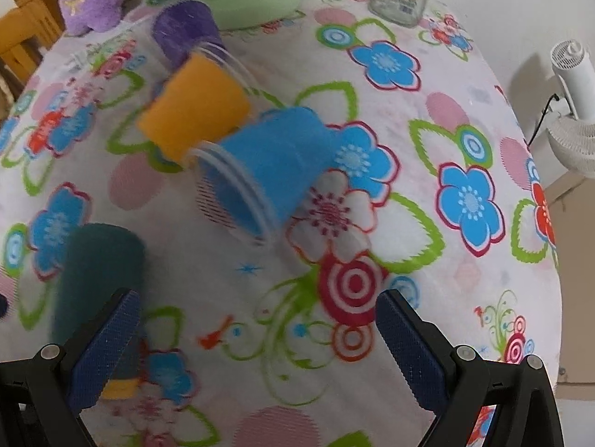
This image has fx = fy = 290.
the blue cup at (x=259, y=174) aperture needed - 0.057 m
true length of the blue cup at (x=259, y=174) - 0.093 m
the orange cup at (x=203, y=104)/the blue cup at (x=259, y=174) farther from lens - the orange cup
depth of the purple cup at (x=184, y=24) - 0.230 m
